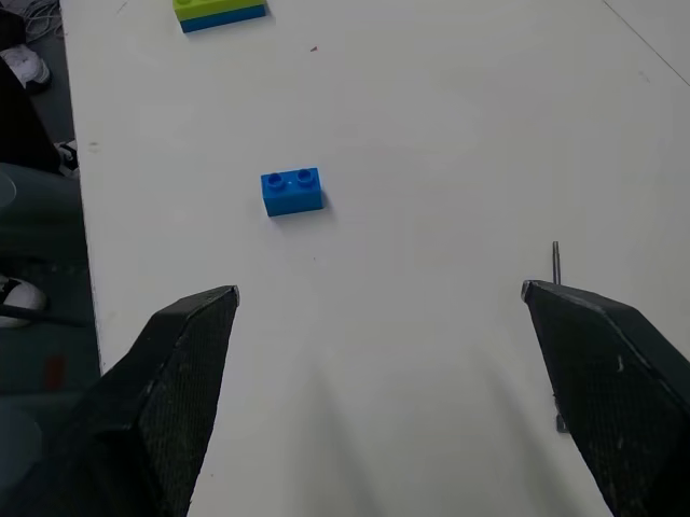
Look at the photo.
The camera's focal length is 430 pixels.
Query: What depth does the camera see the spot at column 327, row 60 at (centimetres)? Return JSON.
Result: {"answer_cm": 29.2}
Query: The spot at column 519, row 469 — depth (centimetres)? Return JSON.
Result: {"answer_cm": 17.4}
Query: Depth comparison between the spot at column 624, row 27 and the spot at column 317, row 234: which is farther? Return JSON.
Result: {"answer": "spot at column 624, row 27"}
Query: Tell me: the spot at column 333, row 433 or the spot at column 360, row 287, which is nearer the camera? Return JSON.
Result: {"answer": "spot at column 333, row 433"}
